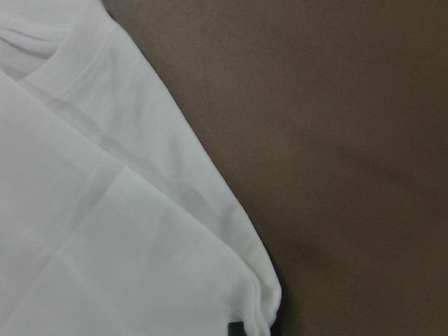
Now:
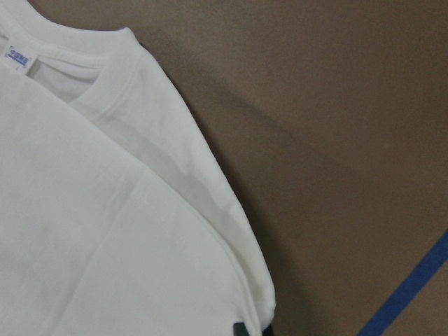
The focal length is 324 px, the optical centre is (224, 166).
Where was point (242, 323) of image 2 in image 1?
moved
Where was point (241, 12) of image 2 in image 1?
out of view
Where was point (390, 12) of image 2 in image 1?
out of view
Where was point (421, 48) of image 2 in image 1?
out of view
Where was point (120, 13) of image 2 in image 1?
out of view
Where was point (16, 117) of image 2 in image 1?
out of view
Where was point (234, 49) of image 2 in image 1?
out of view
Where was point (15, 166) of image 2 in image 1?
out of view
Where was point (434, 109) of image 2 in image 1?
out of view
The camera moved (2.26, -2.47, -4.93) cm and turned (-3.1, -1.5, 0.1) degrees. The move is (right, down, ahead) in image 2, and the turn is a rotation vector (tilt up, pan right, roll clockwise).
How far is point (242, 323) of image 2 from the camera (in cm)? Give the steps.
Same point in image 1: it moved, so can't triangulate
Depth by eye: about 15.2 cm
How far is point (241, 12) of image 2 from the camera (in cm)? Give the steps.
Same point in image 1: out of view, so can't triangulate
Depth by eye: about 21.3 cm
